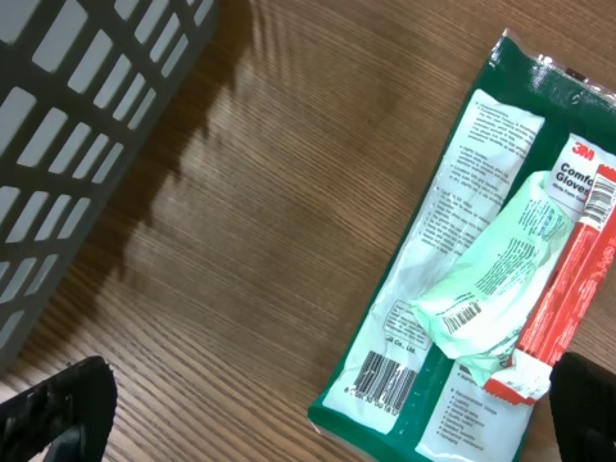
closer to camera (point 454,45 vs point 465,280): point 465,280
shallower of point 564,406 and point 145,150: point 564,406
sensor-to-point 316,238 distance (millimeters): 289
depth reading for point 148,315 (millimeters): 289
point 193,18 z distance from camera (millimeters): 255
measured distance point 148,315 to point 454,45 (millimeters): 287
